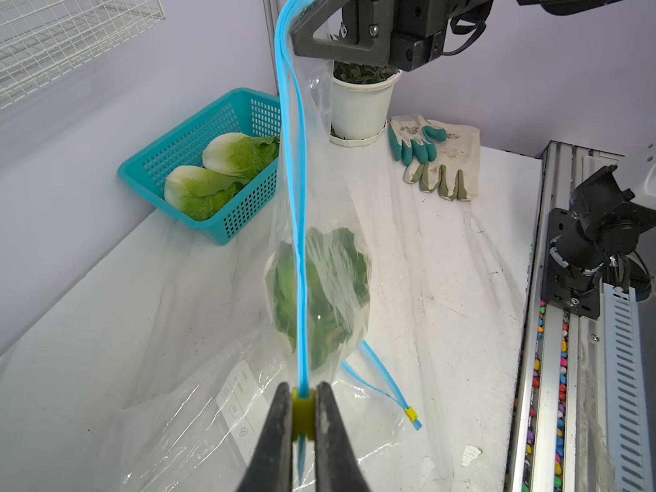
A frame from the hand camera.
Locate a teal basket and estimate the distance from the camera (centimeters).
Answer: <250, 211>, 53.2 cm
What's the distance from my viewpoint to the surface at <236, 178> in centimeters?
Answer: 50.6
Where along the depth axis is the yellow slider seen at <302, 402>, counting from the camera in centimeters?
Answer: 8.3
